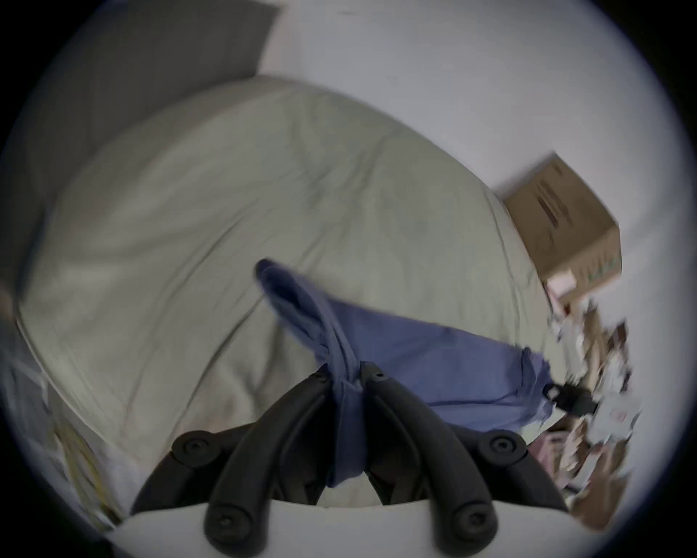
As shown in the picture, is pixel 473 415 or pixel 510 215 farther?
pixel 510 215

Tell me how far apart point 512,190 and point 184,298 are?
4.871ft

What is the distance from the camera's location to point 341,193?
0.329 meters

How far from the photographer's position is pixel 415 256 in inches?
13.00

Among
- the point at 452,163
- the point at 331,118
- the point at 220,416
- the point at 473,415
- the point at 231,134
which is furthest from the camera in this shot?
the point at 452,163

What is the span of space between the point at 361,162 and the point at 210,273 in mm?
381

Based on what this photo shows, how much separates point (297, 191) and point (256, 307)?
0.191 meters

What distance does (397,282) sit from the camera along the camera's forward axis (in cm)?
28.5

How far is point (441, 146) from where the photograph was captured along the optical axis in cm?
83.5

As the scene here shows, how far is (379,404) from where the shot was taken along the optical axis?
0.071 metres

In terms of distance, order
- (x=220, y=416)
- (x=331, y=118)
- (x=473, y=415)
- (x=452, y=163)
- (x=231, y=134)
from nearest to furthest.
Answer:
(x=220, y=416) < (x=473, y=415) < (x=231, y=134) < (x=331, y=118) < (x=452, y=163)

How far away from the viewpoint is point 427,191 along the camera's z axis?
1.585 ft

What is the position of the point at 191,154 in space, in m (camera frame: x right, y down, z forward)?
(-0.271, -0.216, 0.244)

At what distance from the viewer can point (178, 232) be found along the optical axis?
188 millimetres

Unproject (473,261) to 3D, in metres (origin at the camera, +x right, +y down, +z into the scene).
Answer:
(0.280, -0.042, 0.412)

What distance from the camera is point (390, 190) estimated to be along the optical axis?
1.318 ft

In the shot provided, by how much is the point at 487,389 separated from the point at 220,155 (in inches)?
22.97

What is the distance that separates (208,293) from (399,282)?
0.785ft

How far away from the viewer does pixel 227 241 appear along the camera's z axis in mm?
211

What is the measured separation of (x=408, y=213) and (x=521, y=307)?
1.372ft

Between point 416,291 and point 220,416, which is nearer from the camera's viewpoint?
point 220,416

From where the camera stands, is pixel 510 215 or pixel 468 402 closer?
pixel 468 402

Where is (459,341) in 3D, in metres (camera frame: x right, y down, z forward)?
(0.165, 0.092, 0.273)
